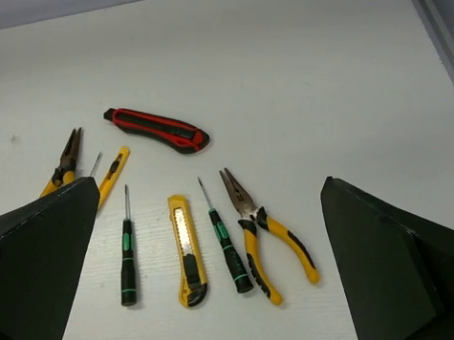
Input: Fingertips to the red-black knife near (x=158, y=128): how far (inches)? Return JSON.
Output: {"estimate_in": 14.0}
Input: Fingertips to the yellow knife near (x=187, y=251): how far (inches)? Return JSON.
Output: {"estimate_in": 11.6}
